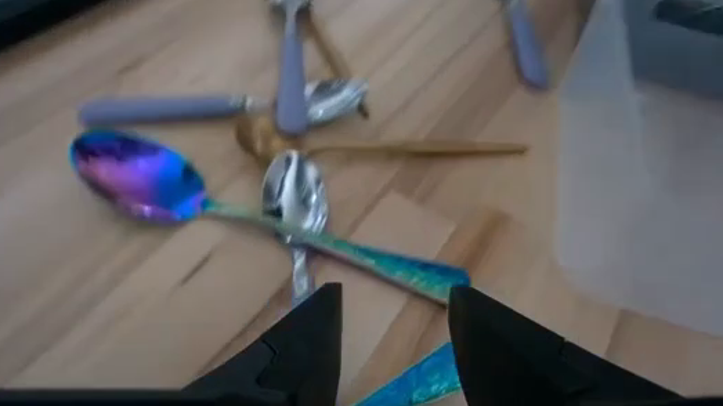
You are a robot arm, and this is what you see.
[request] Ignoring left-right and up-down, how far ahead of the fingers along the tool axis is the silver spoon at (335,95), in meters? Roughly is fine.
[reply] Around 0.18 meters.
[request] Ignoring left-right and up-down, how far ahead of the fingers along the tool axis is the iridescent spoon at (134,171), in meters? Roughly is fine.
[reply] Around 0.11 meters.
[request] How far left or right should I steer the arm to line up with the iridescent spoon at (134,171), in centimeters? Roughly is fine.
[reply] Left 12 centimeters.
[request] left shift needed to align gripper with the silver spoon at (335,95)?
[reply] Yes.
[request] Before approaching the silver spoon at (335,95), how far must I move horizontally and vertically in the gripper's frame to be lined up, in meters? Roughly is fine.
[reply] Left 0.03 meters; up 0.04 meters.
